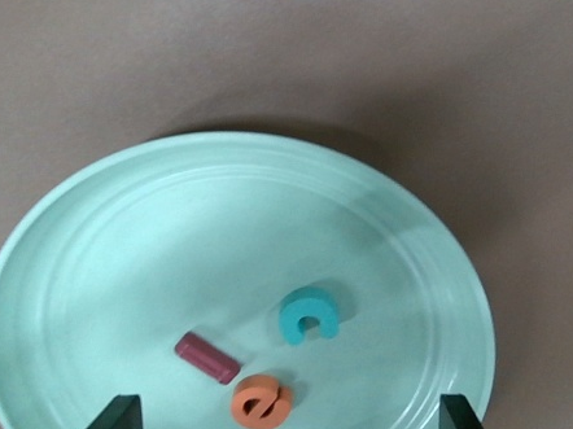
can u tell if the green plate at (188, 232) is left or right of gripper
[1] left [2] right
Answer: 1
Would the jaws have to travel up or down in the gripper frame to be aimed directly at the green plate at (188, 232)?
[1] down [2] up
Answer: 2
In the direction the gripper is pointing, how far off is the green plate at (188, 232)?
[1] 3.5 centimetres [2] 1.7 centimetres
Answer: 1
